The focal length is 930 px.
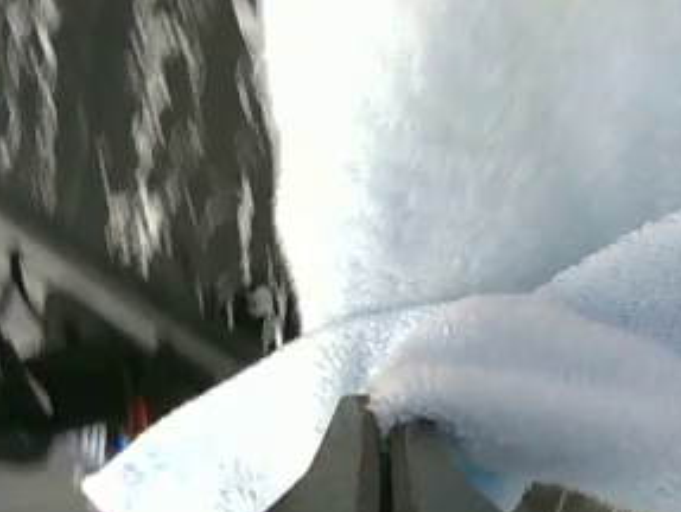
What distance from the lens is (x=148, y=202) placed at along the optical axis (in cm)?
61.4

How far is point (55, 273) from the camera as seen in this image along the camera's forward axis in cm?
69.5

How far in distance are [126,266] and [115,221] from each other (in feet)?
0.107

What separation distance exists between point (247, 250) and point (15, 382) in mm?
158

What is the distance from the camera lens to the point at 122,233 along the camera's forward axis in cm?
63.7

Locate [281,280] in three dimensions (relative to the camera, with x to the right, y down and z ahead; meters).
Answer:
(-0.033, 0.015, 0.531)

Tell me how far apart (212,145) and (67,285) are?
0.634 feet

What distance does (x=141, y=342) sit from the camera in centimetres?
63.0

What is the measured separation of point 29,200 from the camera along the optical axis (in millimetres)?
721

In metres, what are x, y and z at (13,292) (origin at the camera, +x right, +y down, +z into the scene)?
(-0.254, 0.029, 0.739)

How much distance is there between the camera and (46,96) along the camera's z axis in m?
0.689

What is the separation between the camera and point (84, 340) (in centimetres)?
63.0

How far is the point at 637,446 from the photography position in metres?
0.138

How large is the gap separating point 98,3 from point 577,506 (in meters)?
0.446

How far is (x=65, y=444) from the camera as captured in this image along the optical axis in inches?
27.96

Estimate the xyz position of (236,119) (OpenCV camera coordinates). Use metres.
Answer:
(-0.060, -0.078, 0.545)

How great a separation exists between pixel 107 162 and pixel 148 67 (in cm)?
7.8
